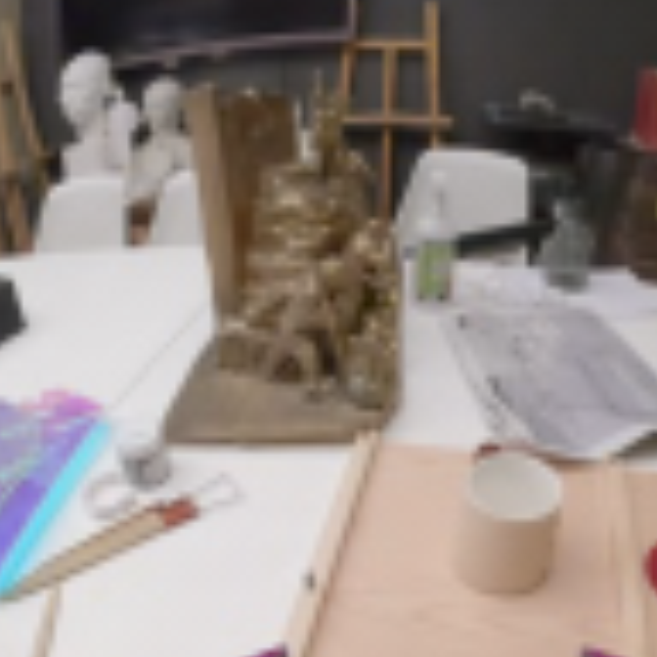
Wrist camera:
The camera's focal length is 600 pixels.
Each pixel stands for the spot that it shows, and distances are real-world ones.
[request] Determine the distance from point column 591, row 290 to point column 17, row 633. Roughly is fine. Answer in a sentence.
[reply] Going straight from point column 591, row 290 to point column 17, row 633 covers 106 centimeters.
[request] What's the camera depth reading for point column 359, row 626? Roughly is fine. Tell me briefly.
[reply] Point column 359, row 626 sits 45 centimeters from the camera.
[request] Determine whether point column 509, row 23 or point column 489, row 605 is closer to the camera. Answer in a sentence.
[reply] Between point column 489, row 605 and point column 509, row 23, the nearer to the camera turns out to be point column 489, row 605.
[request] Estimate the true distance between point column 653, row 140 and point column 489, row 605. Roughly is fine. Answer in a sentence.
[reply] The segment joining point column 653, row 140 and point column 489, row 605 has a length of 198 centimeters.
[request] Of point column 653, row 140 and point column 591, row 290, which lies nearer to the camera? Answer in a sentence.
[reply] Checking point column 653, row 140 against point column 591, row 290, the one with less depth is point column 591, row 290.
[request] Can you estimate how far point column 359, row 626 is from point column 153, row 448? Roughly is fine. Answer in a sentence.
[reply] Measured in 3D, the distance from point column 153, row 448 to point column 359, row 626 is 30 centimeters.
[request] From where the camera stands, is point column 17, row 633 or point column 153, row 448 closer? Answer in a sentence.
[reply] Weighing point column 17, row 633 against point column 153, row 448 for camera distance, the nearer is point column 17, row 633.
